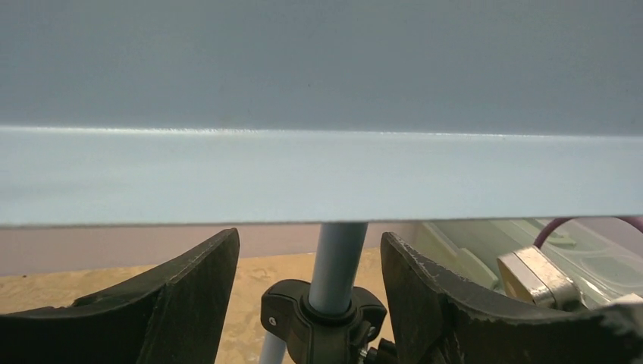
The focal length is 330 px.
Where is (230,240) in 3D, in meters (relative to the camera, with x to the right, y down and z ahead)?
(-0.039, 0.023, 0.134)

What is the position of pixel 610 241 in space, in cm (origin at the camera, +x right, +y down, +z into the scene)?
(47.1, 9.6, 53.6)

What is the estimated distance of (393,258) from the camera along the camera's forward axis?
0.398 feet

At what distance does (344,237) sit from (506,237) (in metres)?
0.496

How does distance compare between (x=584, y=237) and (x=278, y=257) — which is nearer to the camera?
(x=584, y=237)

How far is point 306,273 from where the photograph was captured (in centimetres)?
67.5

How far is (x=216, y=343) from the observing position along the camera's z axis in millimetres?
118

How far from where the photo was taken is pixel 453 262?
623mm

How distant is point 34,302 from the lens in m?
0.506

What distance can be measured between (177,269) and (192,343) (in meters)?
0.022

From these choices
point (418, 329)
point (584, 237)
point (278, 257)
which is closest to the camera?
point (418, 329)

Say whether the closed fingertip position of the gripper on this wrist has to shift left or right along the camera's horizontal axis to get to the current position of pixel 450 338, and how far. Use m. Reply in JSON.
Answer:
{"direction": "right", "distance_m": 0.033}

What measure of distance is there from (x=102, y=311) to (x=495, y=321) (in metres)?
0.069

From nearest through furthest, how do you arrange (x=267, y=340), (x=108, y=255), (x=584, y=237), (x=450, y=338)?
(x=450, y=338) → (x=267, y=340) → (x=584, y=237) → (x=108, y=255)

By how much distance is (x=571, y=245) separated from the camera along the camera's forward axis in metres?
0.505

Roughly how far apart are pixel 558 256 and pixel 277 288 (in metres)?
0.471

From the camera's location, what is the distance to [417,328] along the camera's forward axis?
9.1 centimetres

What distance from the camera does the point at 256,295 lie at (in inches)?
23.49

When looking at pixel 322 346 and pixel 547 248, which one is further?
pixel 547 248

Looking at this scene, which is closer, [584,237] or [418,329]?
[418,329]

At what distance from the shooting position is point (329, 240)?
136mm

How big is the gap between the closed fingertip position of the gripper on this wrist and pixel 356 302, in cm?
4.0

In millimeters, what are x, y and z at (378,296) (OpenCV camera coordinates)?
(104, 223, 643)

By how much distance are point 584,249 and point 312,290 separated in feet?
1.754

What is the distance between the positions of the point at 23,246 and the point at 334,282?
64.4 centimetres

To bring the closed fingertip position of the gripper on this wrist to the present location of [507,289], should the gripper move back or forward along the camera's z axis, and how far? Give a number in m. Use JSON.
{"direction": "forward", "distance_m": 0.050}

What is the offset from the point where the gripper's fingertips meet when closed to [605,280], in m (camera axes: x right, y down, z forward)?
(0.376, 0.104, 0.278)
